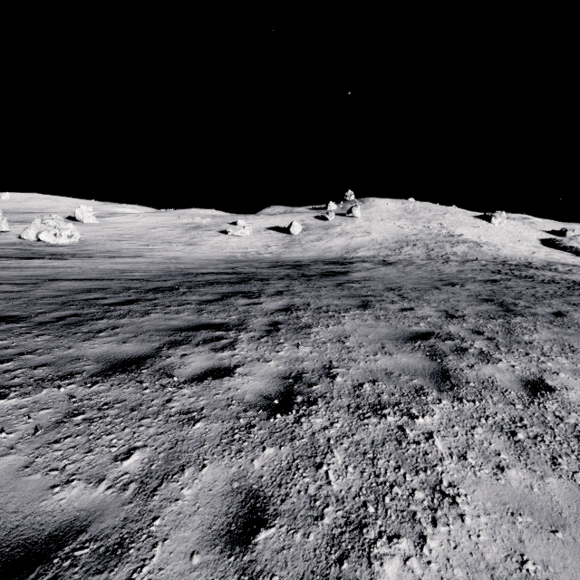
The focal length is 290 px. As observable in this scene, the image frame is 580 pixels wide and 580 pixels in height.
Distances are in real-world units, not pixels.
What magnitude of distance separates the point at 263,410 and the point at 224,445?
591 millimetres

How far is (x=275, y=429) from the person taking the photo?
2.65 meters

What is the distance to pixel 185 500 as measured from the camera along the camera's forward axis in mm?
1906

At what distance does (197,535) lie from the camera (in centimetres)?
169

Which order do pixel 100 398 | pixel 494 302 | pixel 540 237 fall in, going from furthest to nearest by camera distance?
pixel 540 237, pixel 494 302, pixel 100 398

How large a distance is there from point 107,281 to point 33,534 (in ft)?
36.1

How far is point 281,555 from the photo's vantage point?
1.62 metres

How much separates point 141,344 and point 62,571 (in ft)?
10.5

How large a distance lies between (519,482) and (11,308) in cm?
880

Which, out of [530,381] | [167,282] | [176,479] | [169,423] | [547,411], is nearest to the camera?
[176,479]

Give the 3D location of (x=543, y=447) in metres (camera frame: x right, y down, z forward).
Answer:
(2.28, 1.41, 2.61)

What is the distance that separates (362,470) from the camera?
7.30 ft

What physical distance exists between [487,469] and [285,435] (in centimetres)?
163

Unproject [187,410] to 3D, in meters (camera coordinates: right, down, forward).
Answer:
(-1.02, 1.19, 2.88)

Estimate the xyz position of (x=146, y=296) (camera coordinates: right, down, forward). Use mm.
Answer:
(-4048, 192, 8172)

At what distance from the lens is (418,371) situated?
13.1ft

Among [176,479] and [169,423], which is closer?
[176,479]

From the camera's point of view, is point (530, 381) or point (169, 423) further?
point (530, 381)

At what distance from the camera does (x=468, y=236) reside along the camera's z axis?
51156 mm

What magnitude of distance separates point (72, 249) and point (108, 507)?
32.1 metres

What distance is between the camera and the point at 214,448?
93.9 inches

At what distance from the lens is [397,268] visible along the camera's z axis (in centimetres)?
2153

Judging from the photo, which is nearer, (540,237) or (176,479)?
(176,479)
